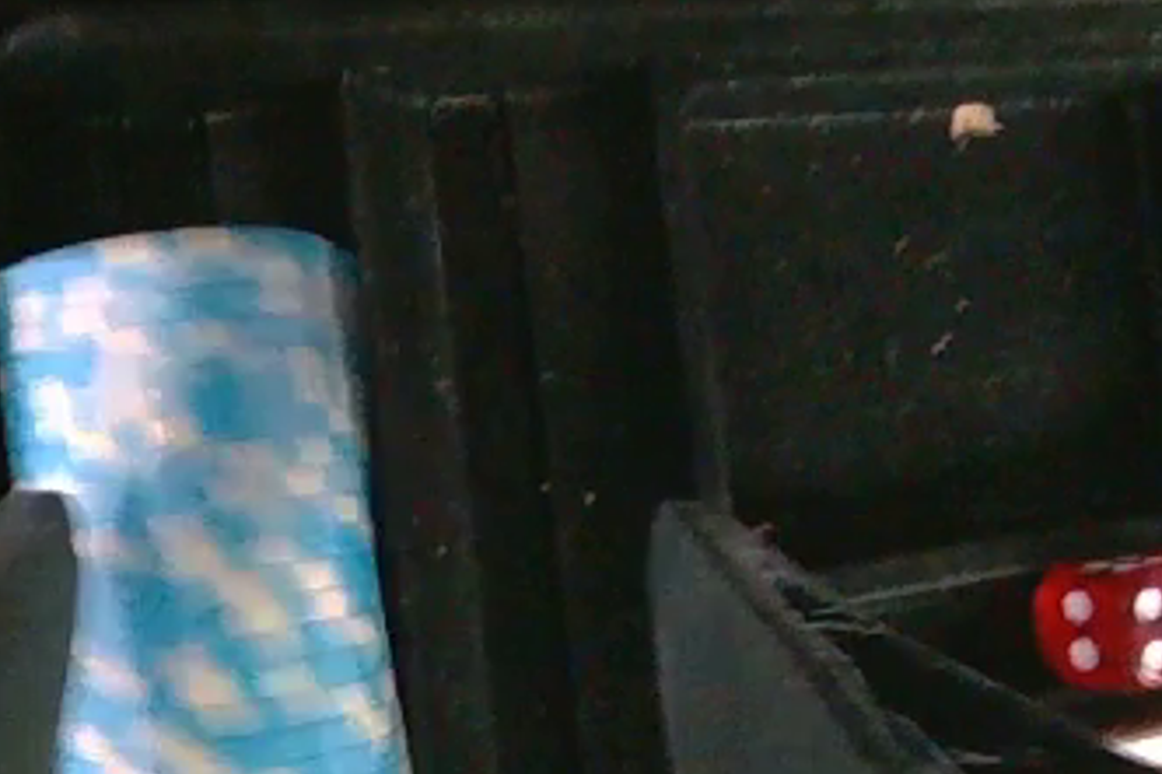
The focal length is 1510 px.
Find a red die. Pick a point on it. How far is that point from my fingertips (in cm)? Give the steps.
Where the fingertips would meet: pixel (357, 529), depth ≈ 14.9 cm
Red die: pixel (1118, 611), depth ≈ 21.9 cm
Forward = object depth - fingertip depth = 21.9 - 14.9 = 7.0 cm
Right of the fingertips ≈ 11.0 cm
Down from the fingertips ≈ 2.0 cm
Total distance = √(forward² + right² + down²) = √(7.0² + 11.0² + 2.0²) = 13.2 cm
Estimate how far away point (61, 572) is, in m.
0.13
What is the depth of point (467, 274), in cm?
20.1
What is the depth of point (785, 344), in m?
0.23
